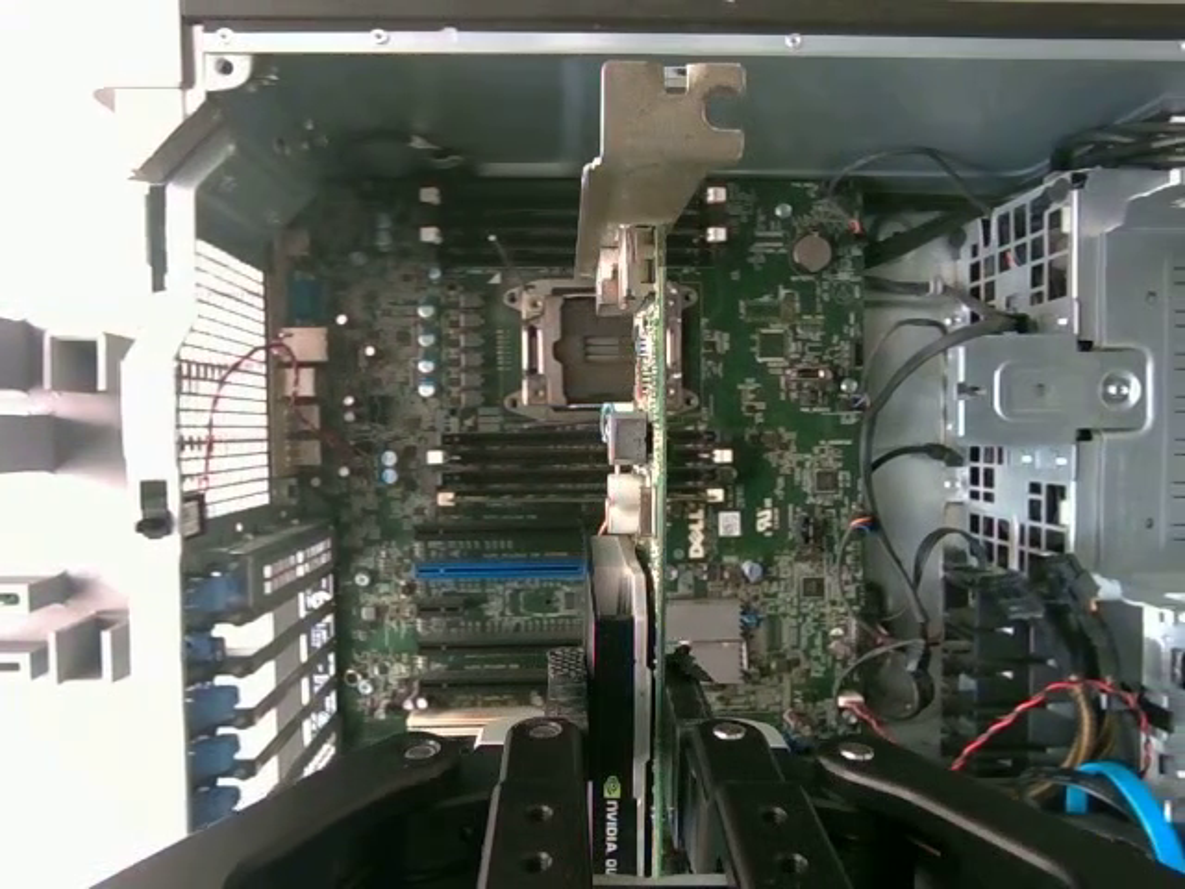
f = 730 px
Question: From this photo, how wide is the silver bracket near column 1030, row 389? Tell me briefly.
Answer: The estimated width of the silver bracket near column 1030, row 389 is 4.8 centimeters.

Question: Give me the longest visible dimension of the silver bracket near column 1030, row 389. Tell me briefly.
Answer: Measured along its longest side, the silver bracket near column 1030, row 389 is about 8.7 centimeters.

